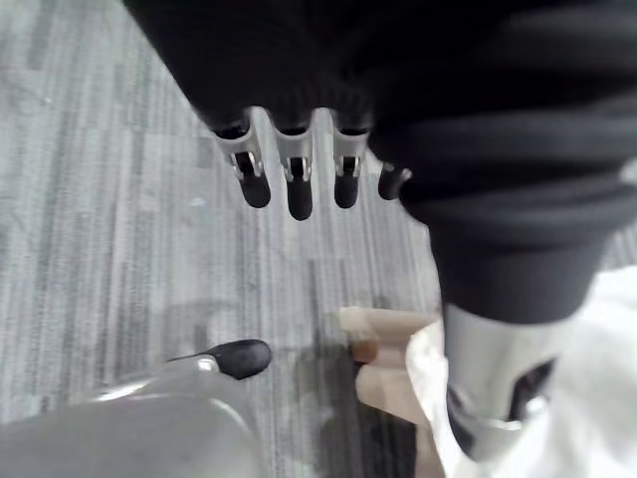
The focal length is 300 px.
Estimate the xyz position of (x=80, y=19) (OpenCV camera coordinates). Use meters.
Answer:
(-0.513, -0.475, 0.613)

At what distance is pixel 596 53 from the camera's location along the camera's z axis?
1.66 inches

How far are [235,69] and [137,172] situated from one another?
2.065 ft

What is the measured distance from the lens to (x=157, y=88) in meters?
0.622

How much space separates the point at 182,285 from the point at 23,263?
0.260m

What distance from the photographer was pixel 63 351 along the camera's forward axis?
49.7cm

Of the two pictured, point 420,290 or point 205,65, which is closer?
point 205,65

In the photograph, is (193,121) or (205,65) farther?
(193,121)

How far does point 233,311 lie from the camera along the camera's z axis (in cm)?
57.1

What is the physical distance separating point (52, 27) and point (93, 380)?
0.695 m

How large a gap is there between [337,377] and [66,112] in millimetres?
740

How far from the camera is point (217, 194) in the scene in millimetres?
604

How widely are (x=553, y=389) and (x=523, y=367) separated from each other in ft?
0.661

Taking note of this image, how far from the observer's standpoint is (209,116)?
0.294 ft

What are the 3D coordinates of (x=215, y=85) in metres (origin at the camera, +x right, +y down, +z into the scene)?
(-0.028, -0.041, 0.075)

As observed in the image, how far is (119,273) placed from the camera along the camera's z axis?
0.540m

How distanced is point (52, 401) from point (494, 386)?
0.657 meters

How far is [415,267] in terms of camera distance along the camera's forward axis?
687 mm

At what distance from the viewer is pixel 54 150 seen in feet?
1.836

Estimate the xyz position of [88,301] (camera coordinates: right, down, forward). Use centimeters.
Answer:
(-41.5, 9.0, 52.1)

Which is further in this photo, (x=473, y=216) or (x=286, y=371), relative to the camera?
(x=286, y=371)
